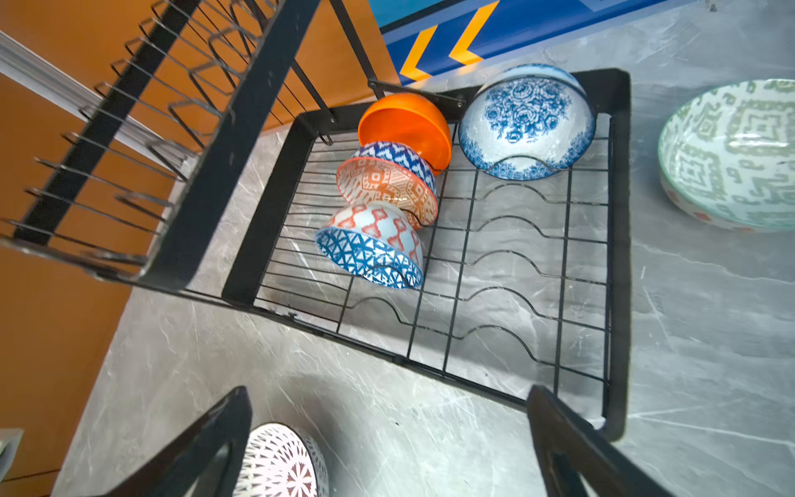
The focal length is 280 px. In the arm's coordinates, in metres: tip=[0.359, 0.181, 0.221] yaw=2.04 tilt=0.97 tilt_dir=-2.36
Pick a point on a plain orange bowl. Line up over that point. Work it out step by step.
Plain orange bowl: pixel (404, 119)
Going straight down, the gripper lands at: (474, 386)
Error right in the picture ≈ -0.032 m
Error up in the picture ≈ 0.263 m
Picture right, in the arm's axes = (cos(yaw), sin(yaw)) = (cos(2.04), sin(2.04)) = (-0.452, 0.892)
Picture up, in the arm's axes = (-sin(yaw), cos(yaw)) = (-0.892, -0.452)
Move = error right × picture right + error up × picture up = -0.032 × (-0.452, 0.892) + 0.263 × (-0.892, -0.452) = (-0.220, -0.147) m
Goal = tip + move = (0.359, 0.181) + (-0.220, -0.147) = (0.139, 0.034) m
Distance to move = √((-0.220)² + (-0.147)²) = 0.265 m
Already lined up (within 0.02 m)? 0.265 ≥ 0.02, so no
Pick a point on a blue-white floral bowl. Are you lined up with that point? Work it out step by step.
Blue-white floral bowl: pixel (528, 123)
Going straight down, the gripper lands at: (474, 386)
Error right in the picture ≈ 0.097 m
Error up in the picture ≈ 0.245 m
Picture right, in the arm's axes = (cos(yaw), sin(yaw)) = (cos(2.04), sin(2.04)) = (-0.452, 0.892)
Picture up, in the arm's axes = (-sin(yaw), cos(yaw)) = (-0.892, -0.452)
Move = error right × picture right + error up × picture up = 0.097 × (-0.452, 0.892) + 0.245 × (-0.892, -0.452) = (-0.262, -0.024) m
Goal = tip + move = (0.359, 0.181) + (-0.262, -0.024) = (0.097, 0.157) m
Distance to move = √((-0.262)² + (-0.024)²) = 0.263 m
Lined up (within 0.02 m)? 0.263 ≥ 0.02, so no
